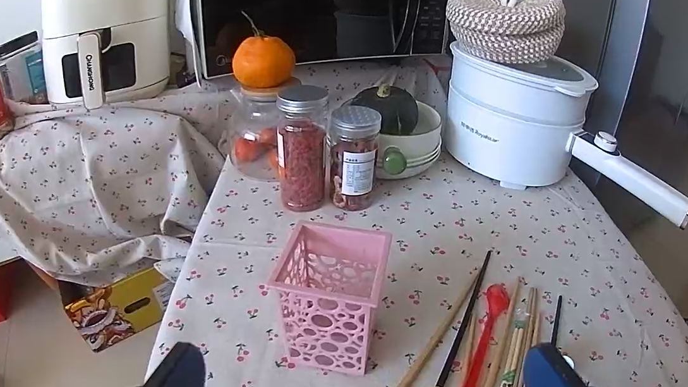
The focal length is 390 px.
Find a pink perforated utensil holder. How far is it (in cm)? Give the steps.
Position in the image: (328, 276)
Endpoints: (310, 366), (336, 226)
Size in the image = √((336 - 310)² + (366 - 226)²) = 142 px
True size ≈ 11.9 cm
Depth = focal length × true size / size in the image = 390 × 11.9 / 142 = 32.7 cm
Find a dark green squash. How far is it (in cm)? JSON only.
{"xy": [398, 110], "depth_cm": 51.4}
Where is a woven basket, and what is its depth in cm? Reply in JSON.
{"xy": [514, 24], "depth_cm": 39.6}
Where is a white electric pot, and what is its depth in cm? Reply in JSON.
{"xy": [514, 121], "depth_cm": 47.8}
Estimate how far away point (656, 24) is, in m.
0.461
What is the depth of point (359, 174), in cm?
45.5
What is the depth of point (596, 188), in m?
0.666
